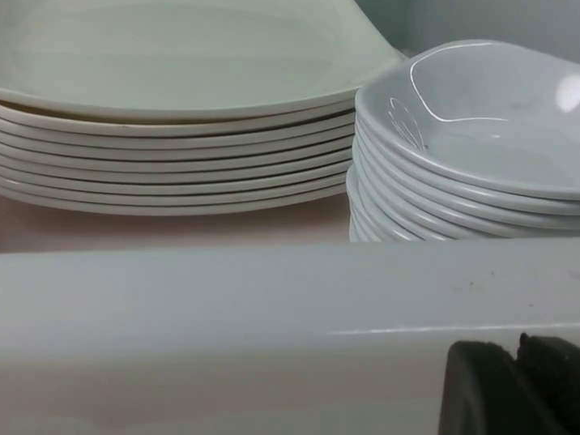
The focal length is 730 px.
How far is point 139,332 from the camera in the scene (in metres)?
0.132

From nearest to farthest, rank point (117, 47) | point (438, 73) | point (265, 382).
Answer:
point (265, 382)
point (438, 73)
point (117, 47)

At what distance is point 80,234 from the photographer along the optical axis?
386 millimetres

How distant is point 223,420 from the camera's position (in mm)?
143

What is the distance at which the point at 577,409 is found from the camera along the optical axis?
0.099m

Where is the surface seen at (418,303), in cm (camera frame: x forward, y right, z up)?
(14.0, 2.4, -1.6)

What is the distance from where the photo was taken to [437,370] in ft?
0.456

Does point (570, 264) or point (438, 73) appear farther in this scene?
point (438, 73)

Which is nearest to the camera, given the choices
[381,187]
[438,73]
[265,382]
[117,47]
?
[265,382]

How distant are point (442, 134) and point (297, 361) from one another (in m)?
0.233

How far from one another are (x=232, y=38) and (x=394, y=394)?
1.245ft

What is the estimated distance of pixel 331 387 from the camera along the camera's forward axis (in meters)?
0.139

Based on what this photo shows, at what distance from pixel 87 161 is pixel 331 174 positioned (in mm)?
126

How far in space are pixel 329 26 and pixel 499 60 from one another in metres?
0.137

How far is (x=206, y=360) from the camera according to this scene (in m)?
0.132

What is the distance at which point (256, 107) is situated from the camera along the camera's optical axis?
347mm

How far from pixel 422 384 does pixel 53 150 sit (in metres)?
0.252

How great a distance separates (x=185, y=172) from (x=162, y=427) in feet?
0.753

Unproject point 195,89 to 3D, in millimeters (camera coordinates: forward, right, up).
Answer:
(424, -55, 75)

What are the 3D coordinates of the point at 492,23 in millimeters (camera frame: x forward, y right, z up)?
(483, 130, 126)

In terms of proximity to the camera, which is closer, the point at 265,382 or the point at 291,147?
the point at 265,382

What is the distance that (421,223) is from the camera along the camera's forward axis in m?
0.284

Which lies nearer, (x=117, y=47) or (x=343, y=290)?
(x=343, y=290)
